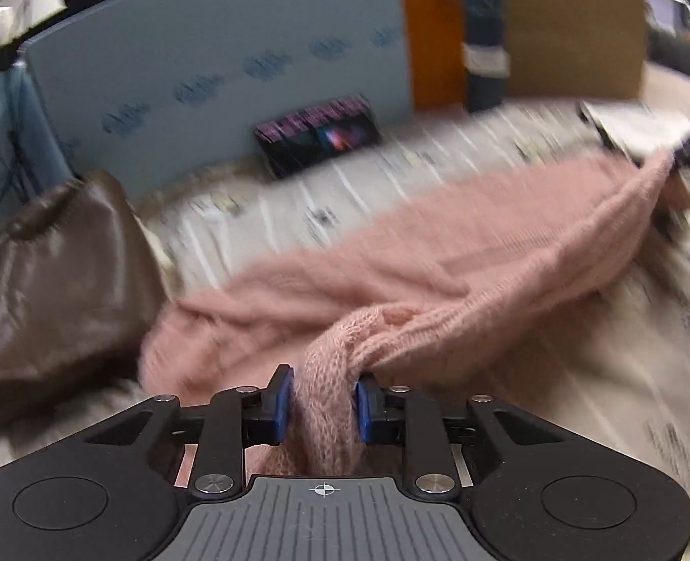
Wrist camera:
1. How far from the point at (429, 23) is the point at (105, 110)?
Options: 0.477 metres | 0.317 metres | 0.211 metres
0.477 metres
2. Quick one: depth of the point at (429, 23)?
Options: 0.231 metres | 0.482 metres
0.482 metres
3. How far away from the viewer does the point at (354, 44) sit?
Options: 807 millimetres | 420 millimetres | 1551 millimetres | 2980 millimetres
420 millimetres
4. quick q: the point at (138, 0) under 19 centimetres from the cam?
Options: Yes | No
No
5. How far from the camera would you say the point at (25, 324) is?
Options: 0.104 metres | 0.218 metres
0.218 metres
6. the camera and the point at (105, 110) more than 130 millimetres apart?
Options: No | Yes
Yes
